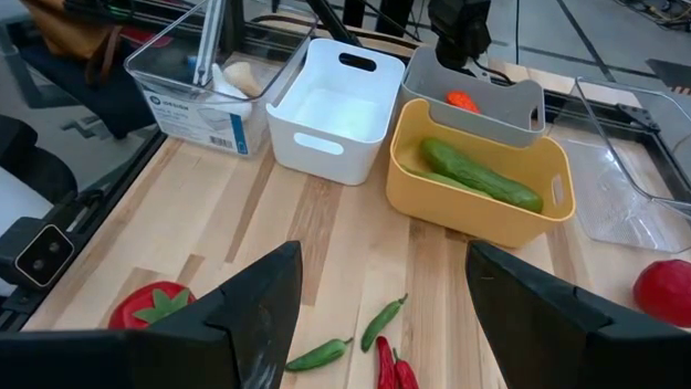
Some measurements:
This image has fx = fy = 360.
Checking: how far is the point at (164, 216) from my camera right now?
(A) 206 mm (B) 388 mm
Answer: B
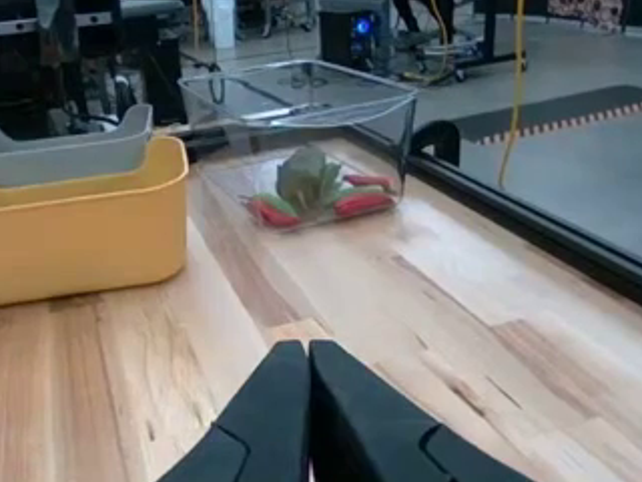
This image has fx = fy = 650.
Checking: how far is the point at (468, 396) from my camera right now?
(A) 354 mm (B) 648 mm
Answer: A
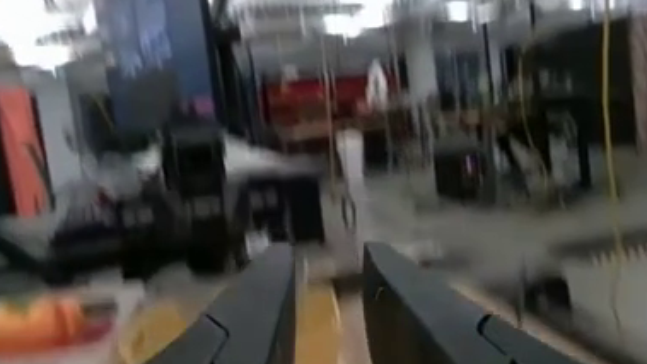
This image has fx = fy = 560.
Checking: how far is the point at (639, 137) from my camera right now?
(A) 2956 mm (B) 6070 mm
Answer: B
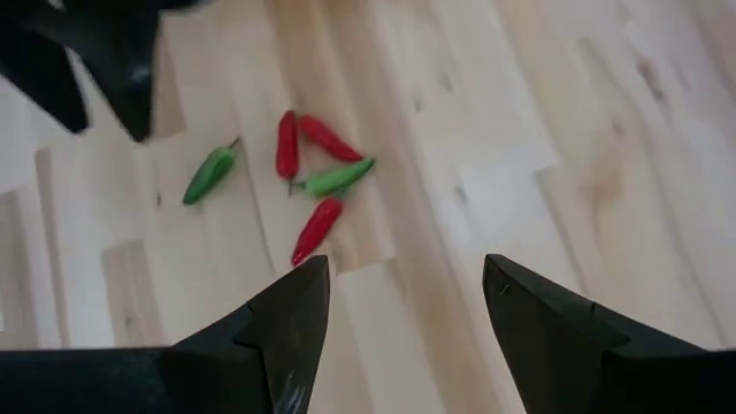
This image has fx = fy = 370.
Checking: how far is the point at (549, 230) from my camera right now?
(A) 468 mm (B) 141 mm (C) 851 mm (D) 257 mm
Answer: D
